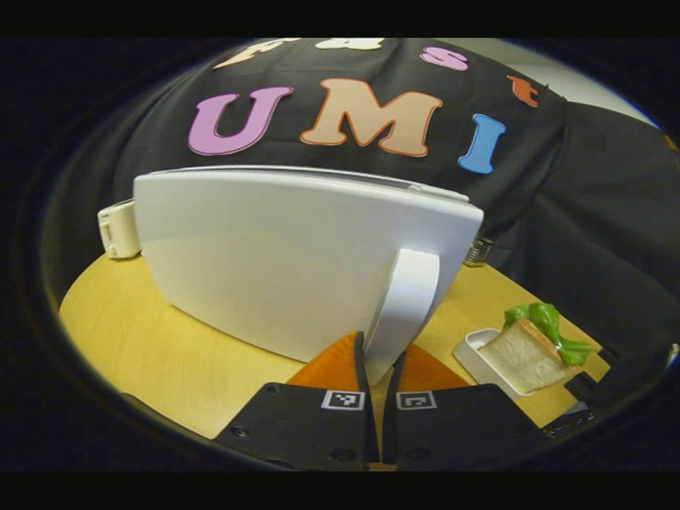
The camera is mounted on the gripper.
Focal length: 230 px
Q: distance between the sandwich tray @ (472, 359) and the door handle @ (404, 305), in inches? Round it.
Between the sandwich tray @ (472, 359) and the door handle @ (404, 305), the distance is 8 inches.
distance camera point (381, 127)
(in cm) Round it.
The depth of point (381, 127) is 51 centimeters.
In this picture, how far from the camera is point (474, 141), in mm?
Along the camera's viewing axis, point (474, 141) is 497 millimeters out.
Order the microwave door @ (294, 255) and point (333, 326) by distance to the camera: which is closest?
In the depth comparison of the microwave door @ (294, 255) and point (333, 326), the closer one is the microwave door @ (294, 255).
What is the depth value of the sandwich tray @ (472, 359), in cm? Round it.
The camera is separated from the sandwich tray @ (472, 359) by 21 centimeters.
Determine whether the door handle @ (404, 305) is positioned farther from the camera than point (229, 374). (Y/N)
N
